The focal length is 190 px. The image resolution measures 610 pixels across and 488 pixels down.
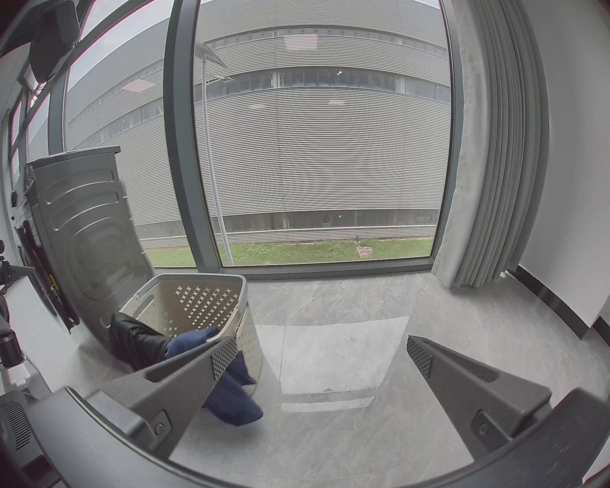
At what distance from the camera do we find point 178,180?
773 millimetres

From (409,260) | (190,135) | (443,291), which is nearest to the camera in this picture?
(190,135)

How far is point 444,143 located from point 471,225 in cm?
50.4

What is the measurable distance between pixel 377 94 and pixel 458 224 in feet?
2.529

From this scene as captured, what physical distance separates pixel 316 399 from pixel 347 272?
28.16 inches

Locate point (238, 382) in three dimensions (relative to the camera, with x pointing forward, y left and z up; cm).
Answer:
(36.3, 16.0, -32.3)

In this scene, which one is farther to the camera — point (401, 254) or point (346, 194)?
point (401, 254)

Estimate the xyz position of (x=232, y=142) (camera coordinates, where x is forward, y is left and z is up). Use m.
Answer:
(0.852, 0.375, 0.513)

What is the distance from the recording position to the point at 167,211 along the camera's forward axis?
984 millimetres

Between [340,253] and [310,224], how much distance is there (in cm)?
26.7

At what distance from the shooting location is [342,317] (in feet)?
2.636

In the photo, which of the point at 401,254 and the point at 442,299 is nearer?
the point at 442,299

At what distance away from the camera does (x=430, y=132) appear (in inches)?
31.46

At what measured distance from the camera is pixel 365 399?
18.43 inches

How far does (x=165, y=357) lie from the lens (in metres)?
0.319

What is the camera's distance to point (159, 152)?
2.711 ft

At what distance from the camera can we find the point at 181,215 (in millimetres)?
847

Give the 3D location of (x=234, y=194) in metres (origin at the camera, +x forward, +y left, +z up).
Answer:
(0.972, 0.383, 0.268)

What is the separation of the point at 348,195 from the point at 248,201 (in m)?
0.547

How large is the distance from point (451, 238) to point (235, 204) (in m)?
1.178

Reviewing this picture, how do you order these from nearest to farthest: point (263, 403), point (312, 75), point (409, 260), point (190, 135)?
point (263, 403), point (312, 75), point (190, 135), point (409, 260)

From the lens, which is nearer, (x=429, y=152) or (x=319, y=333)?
(x=319, y=333)

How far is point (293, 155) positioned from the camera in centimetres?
88.4
